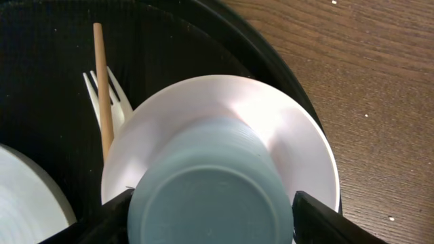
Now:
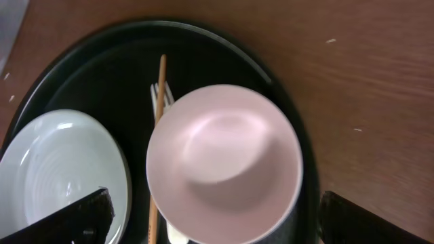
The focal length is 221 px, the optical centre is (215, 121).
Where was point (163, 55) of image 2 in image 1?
[97, 25]
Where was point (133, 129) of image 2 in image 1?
[64, 142]
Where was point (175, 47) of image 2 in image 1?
[114, 11]
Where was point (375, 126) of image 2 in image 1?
[382, 109]
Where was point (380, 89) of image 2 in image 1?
[386, 64]
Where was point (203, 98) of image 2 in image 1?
[183, 97]
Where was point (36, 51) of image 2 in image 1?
out of view
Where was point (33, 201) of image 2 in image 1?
out of view
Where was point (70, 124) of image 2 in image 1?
out of view
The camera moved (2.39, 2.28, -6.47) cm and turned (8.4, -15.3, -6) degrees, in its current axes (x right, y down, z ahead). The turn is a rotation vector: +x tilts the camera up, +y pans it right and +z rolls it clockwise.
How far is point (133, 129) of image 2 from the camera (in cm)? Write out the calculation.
Match in image 1: (64, 142)
Lens distortion: small
Without the rotation = (64, 142) rotated by (-8.4, 15.3, 6) degrees = (134, 159)
Shift in y = 159 − 129 = 30 px
Pixels from centre = 159 − 121 = 38 px
Depth = (focal length × move down − pixels from centre × move ahead) / shift = (221 × 2.28 − 38 × (-6.47)) / 30 = (503.88 − (-245.86)) / 30 = 749.74 / 30 = 25.0 cm
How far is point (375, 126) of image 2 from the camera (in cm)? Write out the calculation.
Match in image 1: (382, 109)
Lens distortion: small
Without the rotation = (382, 109) rotated by (-8.4, 15.3, 6) degrees = (503, 170)
Shift in x = 503 − 375 = 128 px
Pixels from centre = 503 − 215 = 288 px
Depth = (focal length × move right − pixels from centre × move ahead) / shift = (221 × 2.39 − 288 × (-6.47)) / 128 = (528.19 − (-1863.36)) / 128 = 2391.55 / 128 = 18.7 cm
